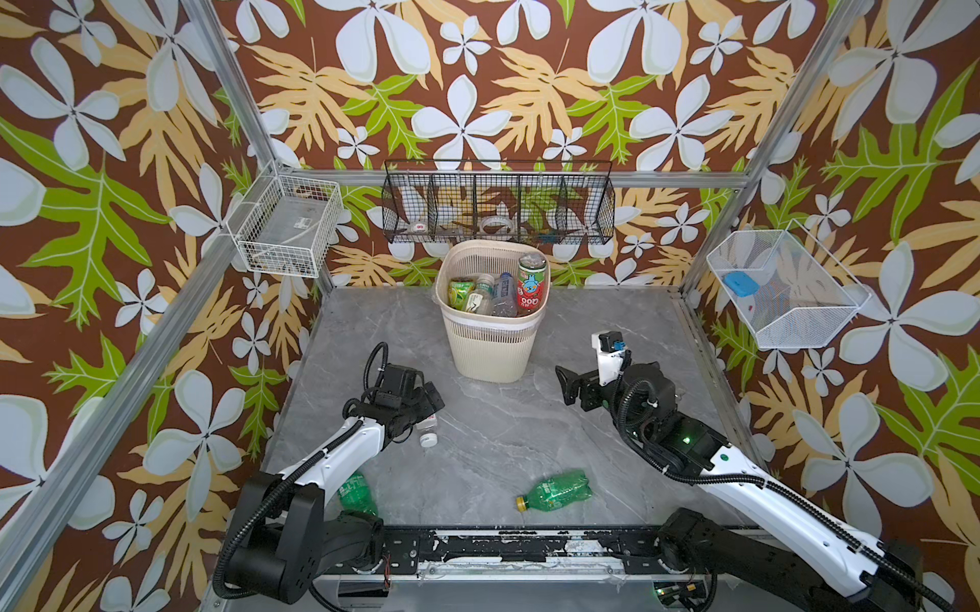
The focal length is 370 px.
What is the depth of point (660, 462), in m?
0.544
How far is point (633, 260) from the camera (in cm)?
118.1
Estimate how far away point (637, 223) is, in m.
1.074
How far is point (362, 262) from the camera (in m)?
1.182
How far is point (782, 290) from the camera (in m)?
0.847
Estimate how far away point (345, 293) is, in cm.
123.8
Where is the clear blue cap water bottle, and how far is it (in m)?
(504, 301), 0.847 m
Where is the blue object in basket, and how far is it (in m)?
(739, 282), 0.874 m
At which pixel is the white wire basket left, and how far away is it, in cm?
(286, 224), 87.0 cm
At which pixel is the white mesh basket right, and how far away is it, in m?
(787, 291), 0.834 m
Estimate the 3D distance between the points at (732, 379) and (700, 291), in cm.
30.2
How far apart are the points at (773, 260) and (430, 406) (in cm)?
86.4
